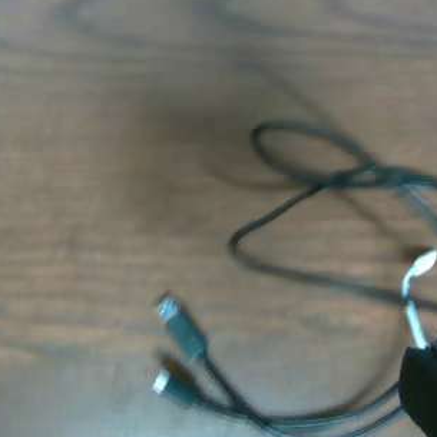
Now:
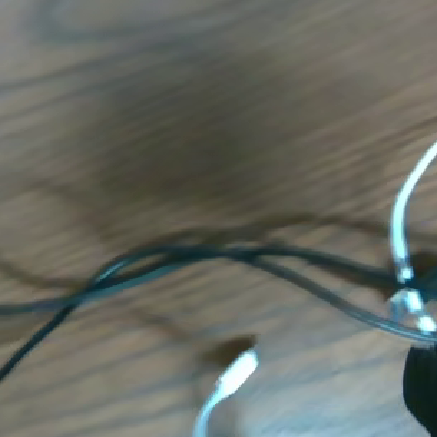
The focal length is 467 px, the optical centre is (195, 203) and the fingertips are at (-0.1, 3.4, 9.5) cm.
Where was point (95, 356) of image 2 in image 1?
[322, 226]
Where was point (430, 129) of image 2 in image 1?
out of view
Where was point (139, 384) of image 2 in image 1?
[350, 253]
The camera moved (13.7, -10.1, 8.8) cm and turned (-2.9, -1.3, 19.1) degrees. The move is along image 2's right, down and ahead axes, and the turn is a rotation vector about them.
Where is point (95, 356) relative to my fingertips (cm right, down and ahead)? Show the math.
Same point in image 1: (322, 226)
Lens distortion: small
Corrected for the turn = (322, 226) rotated by (2.9, 1.3, -19.1) degrees = (330, 158)
Parallax in x = 330 - 95 = 235 px
Pixels from centre = 330 - 195 = 135 px
Depth = (focal length × move right - pixels from centre × move ahead) / parallax = (467 × 13.7 - 135 × 8.8) / 235 = (6397.9 - 1188) / 235 = 5209.9 / 235 = 22.2 cm
Right of the camera = (x - centre x) × depth / focal length = (95 - 195) × 22.2 / 467 = -4.8 cm
Down from the camera = (y - centre y) × depth / focal length = (356 - 203) × 22.2 / 467 = 7.3 cm
From the fingertips = (right, down, depth) - fingertips = (-4.8, 7.3, 22.2) - (-0.1, 3.4, 9.5) = (-4.7, 3.9, 12.7) cm
Between the fingers? no
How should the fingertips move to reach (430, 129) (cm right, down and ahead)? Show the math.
Same point in image 1: out of view, so can't triangulate
Depth ≈ 22.4 cm
Right of the camera = (x - centre x) × depth / focal length = (430 - 195) × 22.4 / 467 = 11.3 cm
Down from the camera = (y - centre y) × depth / focal length = (129 - 203) × 22.4 / 467 = -3.5 cm
From the fingertips = (right, down, depth) - fingertips = (11.3, -3.5, 22.4) - (-0.1, 3.4, 9.5) = (11.4, -6.9, 12.9) cm
Between the fingers? no
